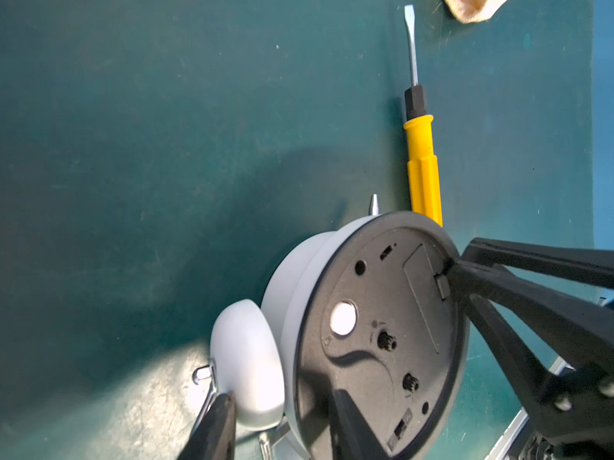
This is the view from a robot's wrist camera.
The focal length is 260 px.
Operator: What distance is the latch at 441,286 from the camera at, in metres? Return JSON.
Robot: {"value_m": 0.139}
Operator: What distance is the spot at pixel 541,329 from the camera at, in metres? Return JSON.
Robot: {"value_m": 0.114}
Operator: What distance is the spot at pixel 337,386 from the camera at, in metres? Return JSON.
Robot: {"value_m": 0.100}
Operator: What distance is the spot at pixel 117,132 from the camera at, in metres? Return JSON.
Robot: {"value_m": 0.097}
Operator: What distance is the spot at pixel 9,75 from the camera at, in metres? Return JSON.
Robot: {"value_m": 0.080}
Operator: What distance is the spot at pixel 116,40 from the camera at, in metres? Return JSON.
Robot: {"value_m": 0.097}
